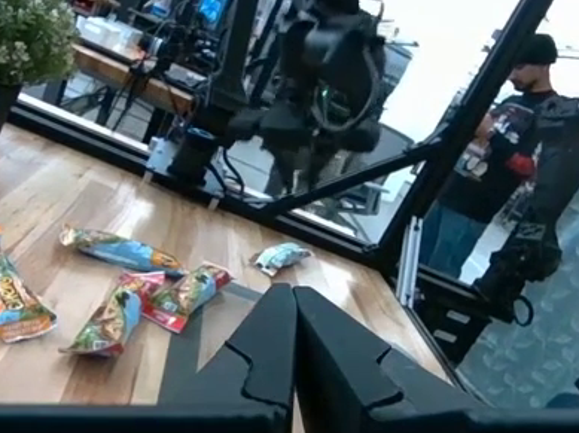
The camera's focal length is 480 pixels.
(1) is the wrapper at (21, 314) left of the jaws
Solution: yes
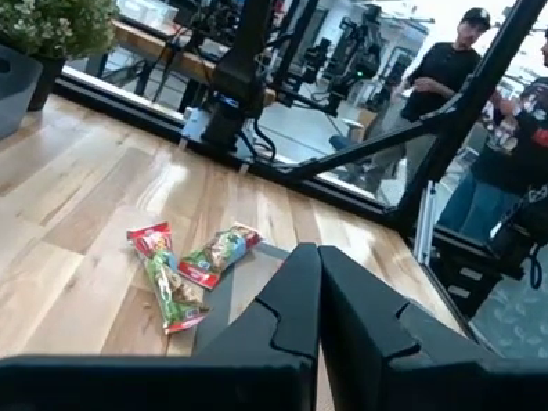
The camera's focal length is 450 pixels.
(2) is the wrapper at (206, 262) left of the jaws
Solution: yes
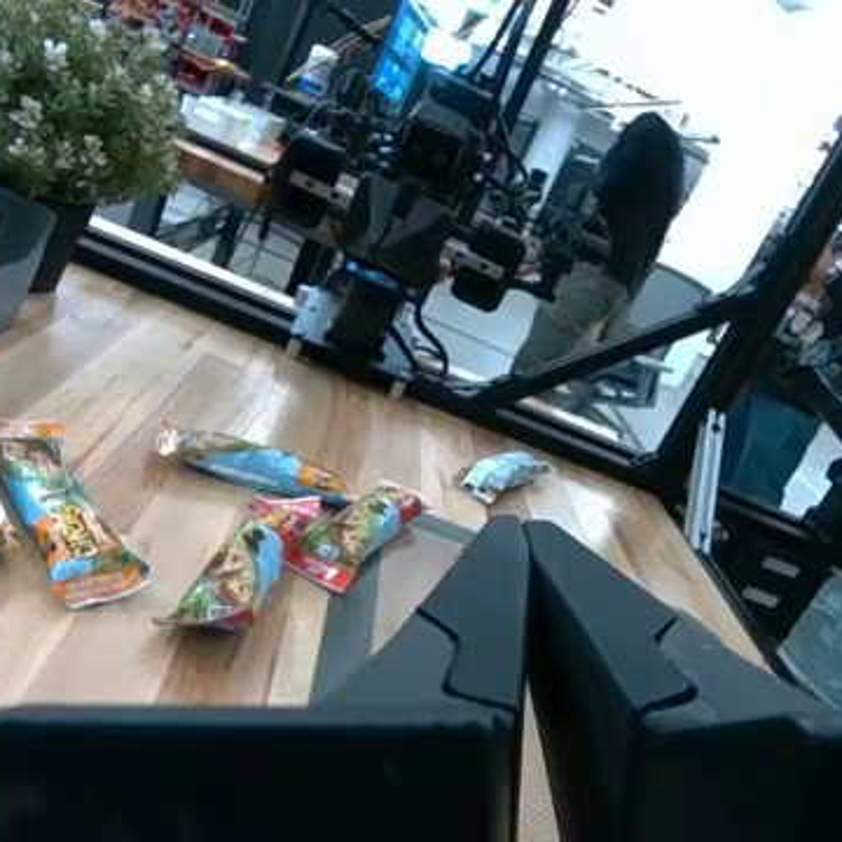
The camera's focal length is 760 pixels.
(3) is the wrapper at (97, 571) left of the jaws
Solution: yes
